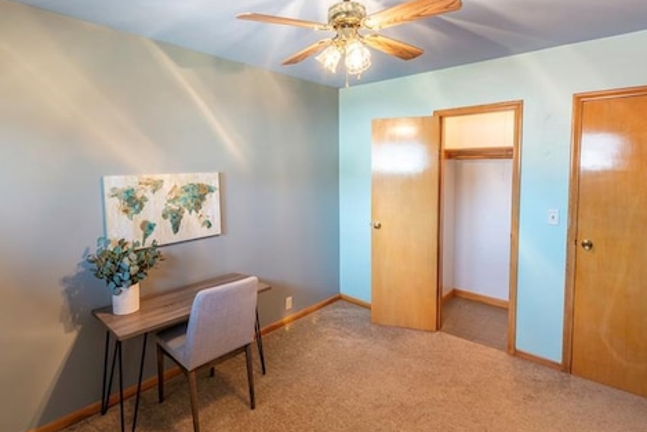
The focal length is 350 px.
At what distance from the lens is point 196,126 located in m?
2.57

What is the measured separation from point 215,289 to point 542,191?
2.41 metres

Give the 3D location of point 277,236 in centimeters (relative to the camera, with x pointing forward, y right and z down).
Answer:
(326, -42, 18)

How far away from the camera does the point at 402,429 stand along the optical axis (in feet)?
6.90

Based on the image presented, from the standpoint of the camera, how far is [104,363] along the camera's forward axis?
7.41 feet

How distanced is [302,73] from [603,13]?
215 centimetres

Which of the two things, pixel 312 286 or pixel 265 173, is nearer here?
pixel 265 173

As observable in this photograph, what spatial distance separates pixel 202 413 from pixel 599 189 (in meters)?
2.98

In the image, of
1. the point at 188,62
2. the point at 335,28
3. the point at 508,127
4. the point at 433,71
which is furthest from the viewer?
the point at 508,127

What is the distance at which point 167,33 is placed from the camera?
7.11 feet

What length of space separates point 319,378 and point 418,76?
8.67 feet

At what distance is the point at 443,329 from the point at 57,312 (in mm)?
2965

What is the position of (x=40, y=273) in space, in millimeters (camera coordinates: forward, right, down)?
(1975, -1558, 309)

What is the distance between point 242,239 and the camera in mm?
2970

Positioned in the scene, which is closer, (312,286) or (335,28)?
(335,28)

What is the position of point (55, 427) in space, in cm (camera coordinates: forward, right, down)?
(211, -153, 119)

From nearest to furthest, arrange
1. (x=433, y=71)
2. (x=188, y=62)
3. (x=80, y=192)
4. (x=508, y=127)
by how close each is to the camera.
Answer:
(x=80, y=192) → (x=188, y=62) → (x=433, y=71) → (x=508, y=127)

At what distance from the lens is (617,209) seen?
2.32m

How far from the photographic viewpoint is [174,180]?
8.09ft

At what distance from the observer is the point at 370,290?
3783mm

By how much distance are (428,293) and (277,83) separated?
234cm

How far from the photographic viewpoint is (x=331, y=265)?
12.8 ft

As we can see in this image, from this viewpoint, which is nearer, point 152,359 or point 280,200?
point 152,359
